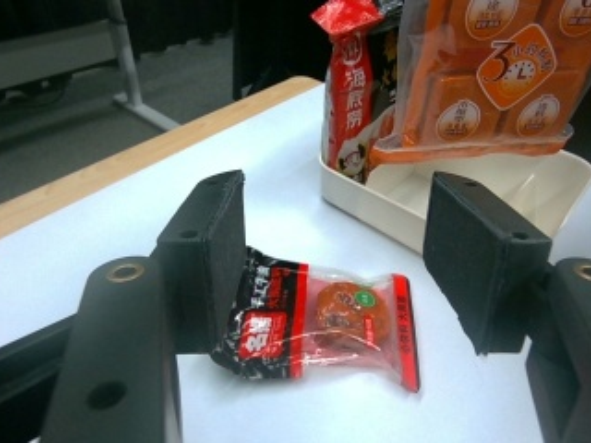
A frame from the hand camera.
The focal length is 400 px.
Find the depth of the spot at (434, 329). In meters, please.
About 0.324 meters.
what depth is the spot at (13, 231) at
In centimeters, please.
The spot at (13, 231) sits about 38.9 centimeters away.
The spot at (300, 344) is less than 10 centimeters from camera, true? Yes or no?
No
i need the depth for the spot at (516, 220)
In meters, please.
It's roughly 0.080 meters from the lens.
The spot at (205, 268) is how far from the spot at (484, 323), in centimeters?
Looks like 5.7 centimeters.
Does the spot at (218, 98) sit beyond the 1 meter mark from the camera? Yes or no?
Yes
